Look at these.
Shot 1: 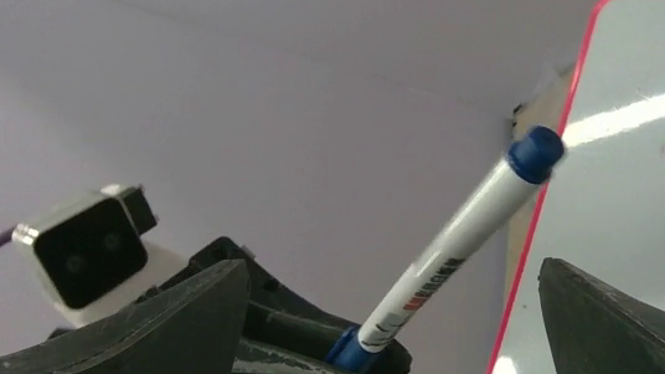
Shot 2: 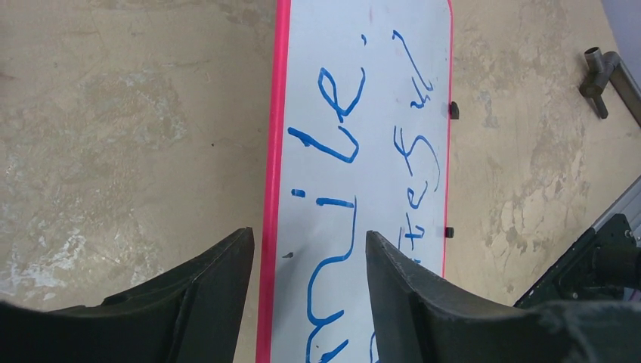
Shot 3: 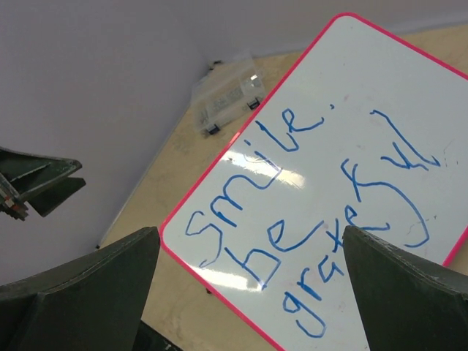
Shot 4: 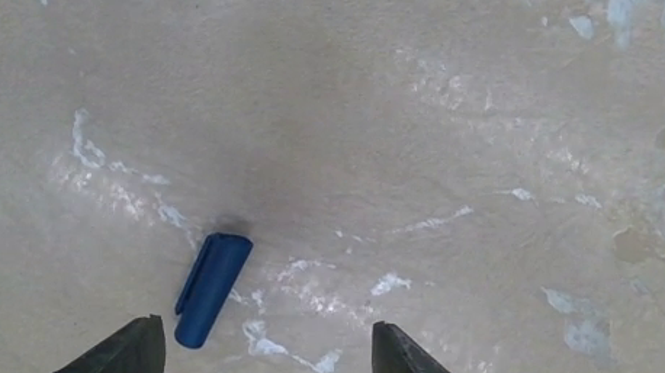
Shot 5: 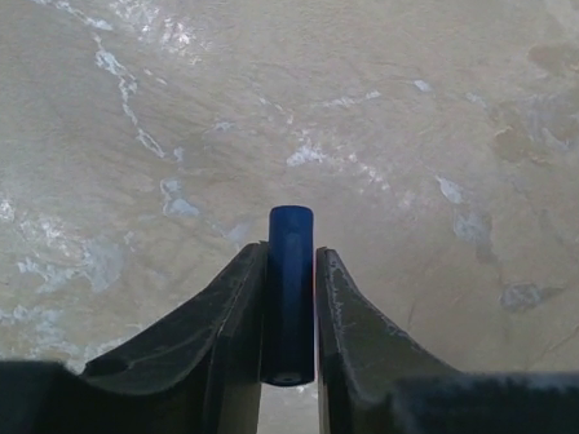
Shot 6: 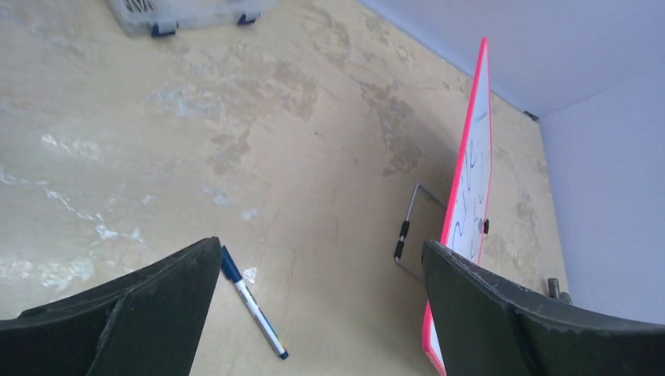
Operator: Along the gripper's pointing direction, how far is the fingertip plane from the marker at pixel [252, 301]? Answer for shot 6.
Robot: 2.9 in
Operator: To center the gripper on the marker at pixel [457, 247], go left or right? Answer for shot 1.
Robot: Right
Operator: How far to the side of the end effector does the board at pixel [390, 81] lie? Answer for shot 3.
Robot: Right: 7.3 in
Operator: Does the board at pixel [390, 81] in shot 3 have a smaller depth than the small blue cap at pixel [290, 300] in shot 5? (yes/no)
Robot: No
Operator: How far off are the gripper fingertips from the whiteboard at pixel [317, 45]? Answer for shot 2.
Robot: 4.1 in
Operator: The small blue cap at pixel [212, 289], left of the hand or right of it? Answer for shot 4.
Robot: Left
